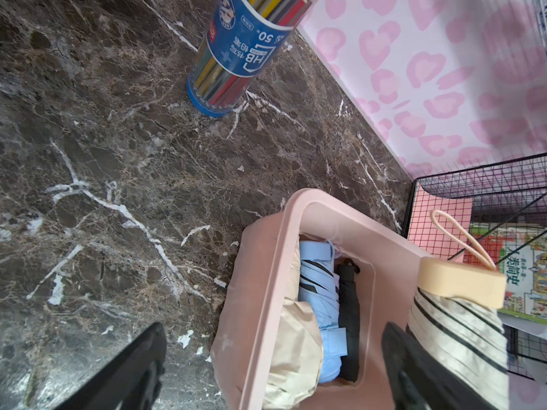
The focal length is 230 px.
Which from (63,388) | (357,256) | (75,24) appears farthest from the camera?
(357,256)

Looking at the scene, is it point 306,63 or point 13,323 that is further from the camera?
point 306,63

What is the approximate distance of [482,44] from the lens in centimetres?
36.2

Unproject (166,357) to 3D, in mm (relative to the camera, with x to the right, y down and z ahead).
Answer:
(-120, 161, 259)

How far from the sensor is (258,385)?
162mm

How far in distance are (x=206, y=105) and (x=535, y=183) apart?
671mm

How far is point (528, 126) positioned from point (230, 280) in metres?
0.590

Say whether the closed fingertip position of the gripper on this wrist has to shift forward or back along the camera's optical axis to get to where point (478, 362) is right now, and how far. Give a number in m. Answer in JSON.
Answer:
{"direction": "forward", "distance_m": 0.066}

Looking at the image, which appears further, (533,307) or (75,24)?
(533,307)

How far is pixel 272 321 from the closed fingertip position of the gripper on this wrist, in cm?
8.3

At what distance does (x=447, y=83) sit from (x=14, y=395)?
2.269ft

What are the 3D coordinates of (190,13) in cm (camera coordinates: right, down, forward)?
(-11.4, -24.8, 31.7)

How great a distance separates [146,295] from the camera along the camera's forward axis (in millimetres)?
255

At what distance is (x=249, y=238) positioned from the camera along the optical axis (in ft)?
0.932

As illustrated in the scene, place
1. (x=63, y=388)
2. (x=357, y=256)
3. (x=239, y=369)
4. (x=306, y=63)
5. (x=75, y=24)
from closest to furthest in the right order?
(x=239, y=369), (x=63, y=388), (x=75, y=24), (x=357, y=256), (x=306, y=63)

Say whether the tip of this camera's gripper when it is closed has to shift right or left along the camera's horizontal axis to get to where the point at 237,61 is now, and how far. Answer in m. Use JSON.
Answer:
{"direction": "left", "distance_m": 0.034}

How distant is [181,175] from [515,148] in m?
0.635

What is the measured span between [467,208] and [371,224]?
0.454m

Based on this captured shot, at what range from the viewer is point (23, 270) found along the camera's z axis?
0.676 ft

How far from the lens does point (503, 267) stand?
0.485 m

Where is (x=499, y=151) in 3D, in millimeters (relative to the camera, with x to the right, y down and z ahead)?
(474, -106, 480)

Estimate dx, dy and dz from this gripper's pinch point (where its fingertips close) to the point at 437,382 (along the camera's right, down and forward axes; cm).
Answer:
(4.7, -0.2, -2.9)

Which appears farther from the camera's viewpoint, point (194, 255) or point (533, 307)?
point (533, 307)

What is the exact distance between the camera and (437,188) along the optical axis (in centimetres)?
60.1

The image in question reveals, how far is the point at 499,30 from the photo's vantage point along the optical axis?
341mm

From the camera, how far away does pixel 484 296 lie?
170 mm

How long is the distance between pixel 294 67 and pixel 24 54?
351 mm
